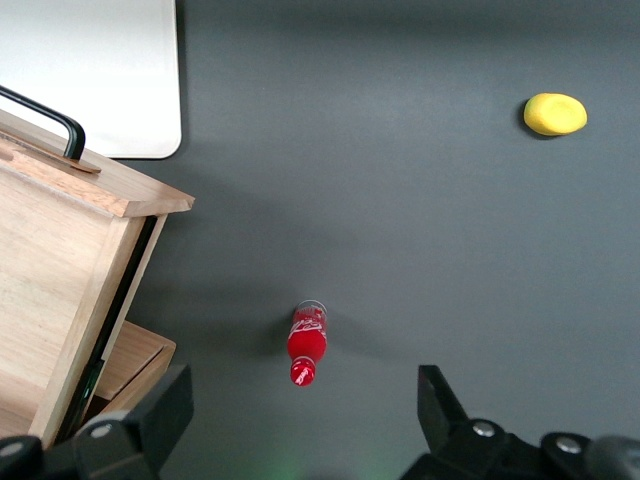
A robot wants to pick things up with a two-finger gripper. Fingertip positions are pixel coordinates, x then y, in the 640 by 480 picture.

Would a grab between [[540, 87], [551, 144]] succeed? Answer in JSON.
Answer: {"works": true}

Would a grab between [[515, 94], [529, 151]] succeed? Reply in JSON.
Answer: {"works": false, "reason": "slips"}

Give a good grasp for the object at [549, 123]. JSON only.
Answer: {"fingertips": [[546, 142], [554, 89]]}

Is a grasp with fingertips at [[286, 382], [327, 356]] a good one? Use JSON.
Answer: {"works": true}

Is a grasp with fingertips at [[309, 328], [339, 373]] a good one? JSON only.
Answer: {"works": false, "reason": "misses"}

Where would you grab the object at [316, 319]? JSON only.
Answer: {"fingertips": [[279, 351], [329, 374]]}

